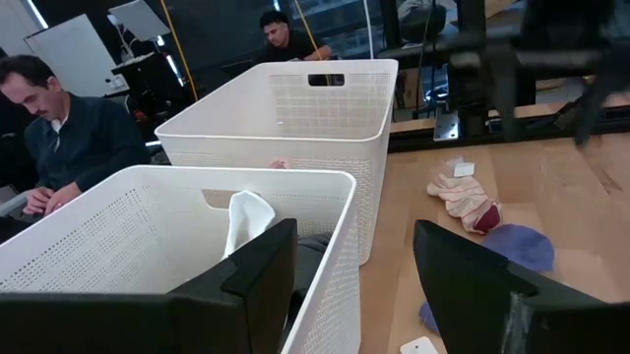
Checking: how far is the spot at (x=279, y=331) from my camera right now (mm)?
Approx. 84 millimeters.
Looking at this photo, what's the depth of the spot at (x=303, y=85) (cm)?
Approx. 69.5 centimeters.
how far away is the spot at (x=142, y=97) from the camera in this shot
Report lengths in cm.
Approx. 238.7 centimeters.
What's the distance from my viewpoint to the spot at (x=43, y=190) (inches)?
Approx. 54.8 inches.
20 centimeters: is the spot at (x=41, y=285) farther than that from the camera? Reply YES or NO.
YES.
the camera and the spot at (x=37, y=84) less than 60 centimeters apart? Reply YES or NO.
NO.
